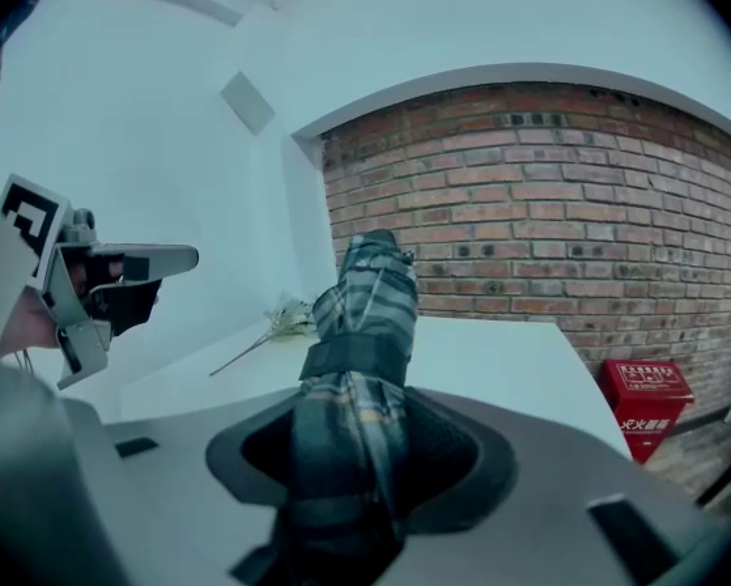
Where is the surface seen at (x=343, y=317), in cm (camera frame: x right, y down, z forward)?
(-1.1, 1.3, 10.0)

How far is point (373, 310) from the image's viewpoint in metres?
0.099

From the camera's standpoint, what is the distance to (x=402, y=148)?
23.29 inches

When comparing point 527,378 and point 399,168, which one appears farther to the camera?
point 399,168

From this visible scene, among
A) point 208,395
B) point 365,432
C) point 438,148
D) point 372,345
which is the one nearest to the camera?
point 365,432

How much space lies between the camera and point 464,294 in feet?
2.103

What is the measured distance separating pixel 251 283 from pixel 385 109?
81.7cm

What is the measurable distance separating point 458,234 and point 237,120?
93.4 centimetres

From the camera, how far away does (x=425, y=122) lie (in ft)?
1.731

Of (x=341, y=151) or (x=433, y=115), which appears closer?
(x=433, y=115)

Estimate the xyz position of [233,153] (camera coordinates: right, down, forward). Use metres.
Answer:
(-0.482, -0.515, 0.543)

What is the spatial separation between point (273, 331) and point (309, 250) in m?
0.390

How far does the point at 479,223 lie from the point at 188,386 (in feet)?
2.823

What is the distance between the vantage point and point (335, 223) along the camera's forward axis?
79.3 cm

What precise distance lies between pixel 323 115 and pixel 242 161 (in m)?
0.347

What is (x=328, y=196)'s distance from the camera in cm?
77.3

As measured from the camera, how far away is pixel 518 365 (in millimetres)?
272

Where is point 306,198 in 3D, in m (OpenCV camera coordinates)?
(-0.228, -0.371, 0.701)

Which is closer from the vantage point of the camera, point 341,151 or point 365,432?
point 365,432

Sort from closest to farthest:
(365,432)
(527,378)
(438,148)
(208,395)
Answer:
(365,432) < (527,378) < (208,395) < (438,148)

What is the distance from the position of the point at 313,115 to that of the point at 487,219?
26.99 inches

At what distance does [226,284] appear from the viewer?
1.877 feet

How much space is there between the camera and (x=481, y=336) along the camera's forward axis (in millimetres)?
379
